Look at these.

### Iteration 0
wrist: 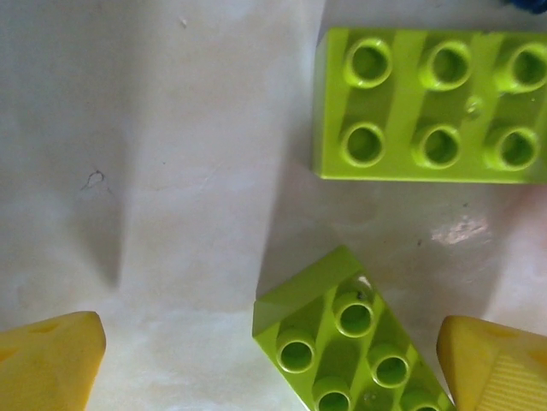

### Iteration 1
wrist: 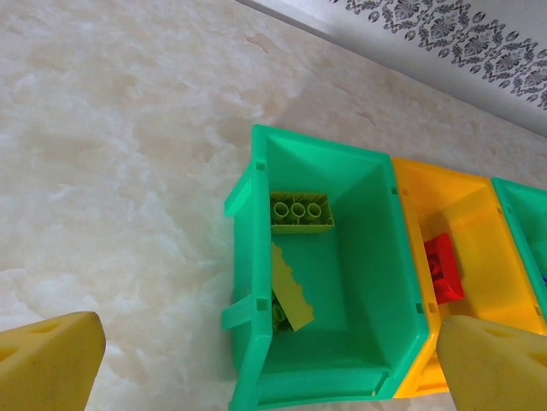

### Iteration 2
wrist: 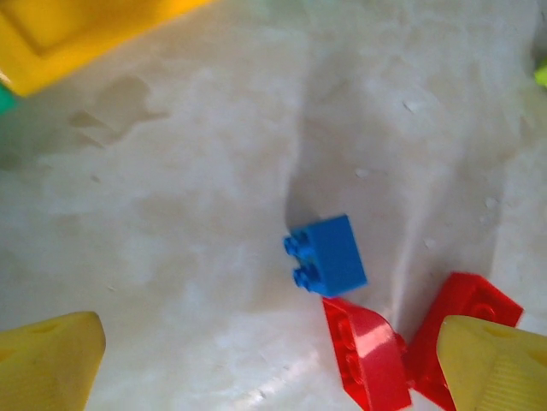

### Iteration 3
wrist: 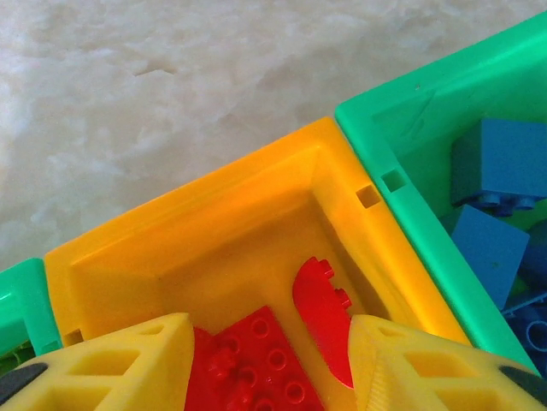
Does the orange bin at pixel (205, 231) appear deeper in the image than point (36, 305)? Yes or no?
yes
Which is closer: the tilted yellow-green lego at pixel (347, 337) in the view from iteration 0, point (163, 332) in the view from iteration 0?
tilted yellow-green lego at pixel (347, 337) in the view from iteration 0
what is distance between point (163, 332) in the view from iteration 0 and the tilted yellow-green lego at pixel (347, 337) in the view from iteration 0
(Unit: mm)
55
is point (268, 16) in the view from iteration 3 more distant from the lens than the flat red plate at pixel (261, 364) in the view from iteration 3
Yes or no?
yes
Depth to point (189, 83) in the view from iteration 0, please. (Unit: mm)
88
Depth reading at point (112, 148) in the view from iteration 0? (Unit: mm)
91
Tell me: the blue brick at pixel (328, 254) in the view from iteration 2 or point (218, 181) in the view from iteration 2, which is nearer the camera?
blue brick at pixel (328, 254) in the view from iteration 2
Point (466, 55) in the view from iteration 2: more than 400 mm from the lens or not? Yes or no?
no
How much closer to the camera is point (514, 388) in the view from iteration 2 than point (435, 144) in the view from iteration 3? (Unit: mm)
131
